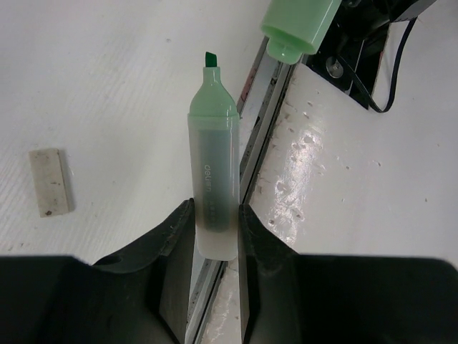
Looking at the green marker, how wide is it? [centimeters]
2.3 cm.
I need the length of the green marker.
1) 19.6 cm
2) 10.5 cm
3) 36.9 cm
2) 10.5 cm
Looking at this photo, what's the depth of the metal rail?
1) 33.1 cm
2) 6.9 cm
3) 15.1 cm
4) 3.1 cm
1) 33.1 cm
